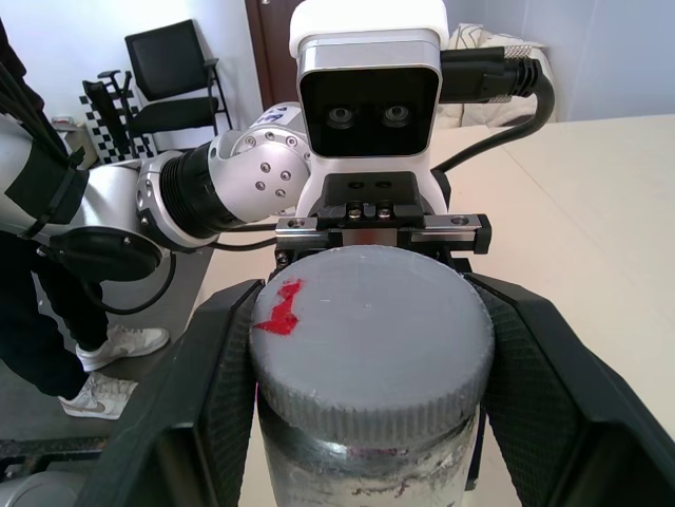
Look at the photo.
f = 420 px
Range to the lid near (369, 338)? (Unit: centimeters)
7.4 cm.

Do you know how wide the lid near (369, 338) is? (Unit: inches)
1.7 in.

